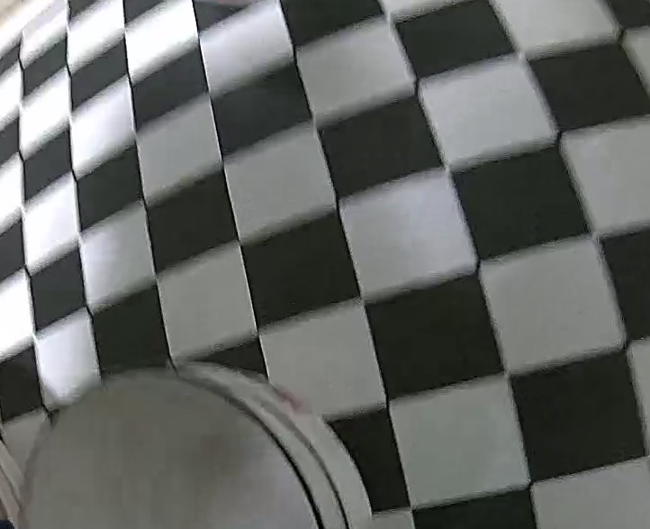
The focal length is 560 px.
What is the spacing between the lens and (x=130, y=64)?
0.27 metres

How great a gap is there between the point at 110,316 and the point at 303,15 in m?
0.16

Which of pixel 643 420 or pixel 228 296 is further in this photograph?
pixel 228 296

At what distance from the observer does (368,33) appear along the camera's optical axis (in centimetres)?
22.1

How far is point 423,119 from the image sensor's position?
0.20 metres

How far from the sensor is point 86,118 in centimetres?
27.3

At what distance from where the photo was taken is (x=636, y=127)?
175 millimetres

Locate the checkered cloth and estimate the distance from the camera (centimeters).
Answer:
(505, 269), 18.3 centimeters

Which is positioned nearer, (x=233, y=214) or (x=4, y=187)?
(x=233, y=214)

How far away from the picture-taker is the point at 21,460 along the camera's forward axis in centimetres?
25.3

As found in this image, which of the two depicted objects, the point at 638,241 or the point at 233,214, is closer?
the point at 638,241

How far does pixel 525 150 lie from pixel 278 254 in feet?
0.33

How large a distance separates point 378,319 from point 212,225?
82 mm

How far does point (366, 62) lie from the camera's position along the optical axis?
21.8 cm

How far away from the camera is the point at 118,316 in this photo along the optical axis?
0.24 metres

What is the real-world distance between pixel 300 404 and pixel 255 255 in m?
0.06

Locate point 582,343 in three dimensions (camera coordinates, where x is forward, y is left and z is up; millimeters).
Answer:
(168, -85, -22)

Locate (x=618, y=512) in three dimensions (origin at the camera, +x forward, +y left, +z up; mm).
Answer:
(151, -98, -75)
